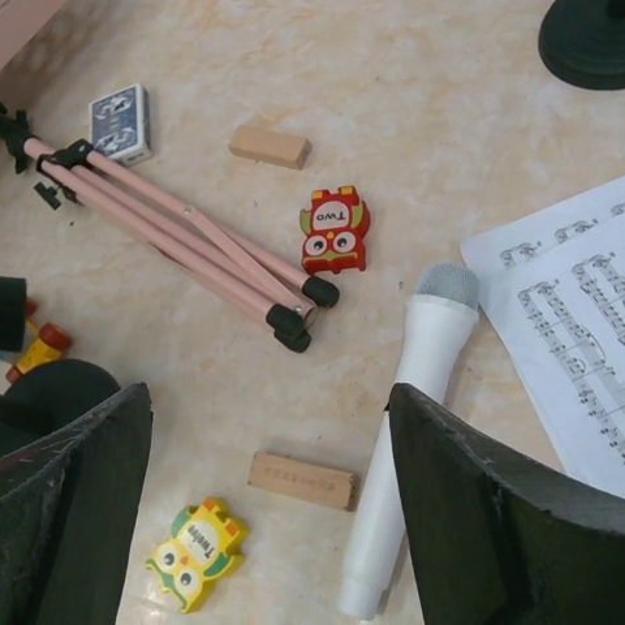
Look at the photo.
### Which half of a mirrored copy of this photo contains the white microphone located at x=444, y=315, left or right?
left

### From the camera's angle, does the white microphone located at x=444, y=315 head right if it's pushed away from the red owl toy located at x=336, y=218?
yes

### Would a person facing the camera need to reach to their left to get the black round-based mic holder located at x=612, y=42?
yes

